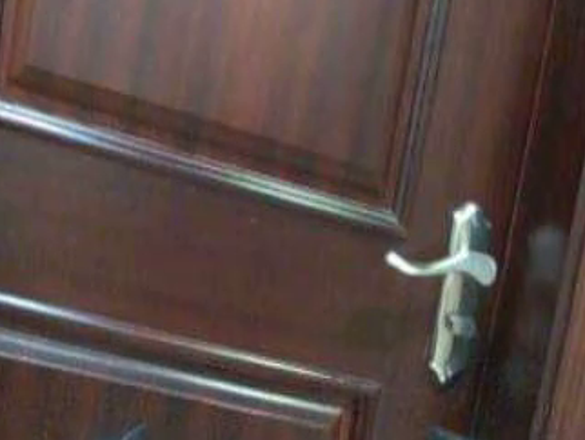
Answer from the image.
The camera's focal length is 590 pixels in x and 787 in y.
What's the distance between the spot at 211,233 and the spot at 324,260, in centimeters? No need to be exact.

The spot at 324,260 lies at a distance from the spot at 211,233 of about 12 cm.

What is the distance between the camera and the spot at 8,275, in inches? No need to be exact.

Relative to the camera, the spot at 8,275 sits at a depth of 22 in.

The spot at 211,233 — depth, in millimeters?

The range from the camera to the spot at 211,233 is 587 mm.

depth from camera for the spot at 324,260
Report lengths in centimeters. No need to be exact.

The range from the camera to the spot at 324,260 is 61 cm.

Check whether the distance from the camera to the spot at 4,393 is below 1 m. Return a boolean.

true

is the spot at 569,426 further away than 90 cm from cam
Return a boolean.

false

